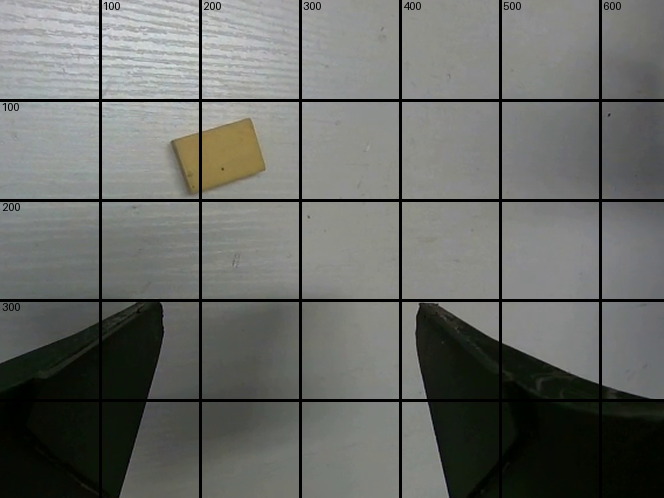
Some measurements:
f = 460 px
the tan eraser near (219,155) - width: 0.9 in
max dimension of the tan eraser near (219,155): 1.3 in
